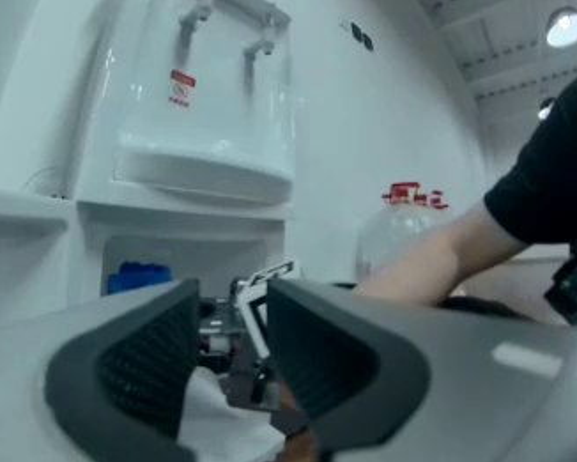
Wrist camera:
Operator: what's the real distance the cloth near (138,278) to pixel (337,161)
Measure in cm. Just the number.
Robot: 82.3
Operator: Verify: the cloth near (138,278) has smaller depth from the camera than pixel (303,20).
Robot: Yes.
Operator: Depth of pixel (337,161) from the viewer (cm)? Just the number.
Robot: 95.7
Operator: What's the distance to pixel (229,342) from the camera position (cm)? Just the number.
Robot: 26.6
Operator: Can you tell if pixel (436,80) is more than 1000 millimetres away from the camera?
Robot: Yes.
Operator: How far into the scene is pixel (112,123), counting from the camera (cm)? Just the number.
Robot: 18.8
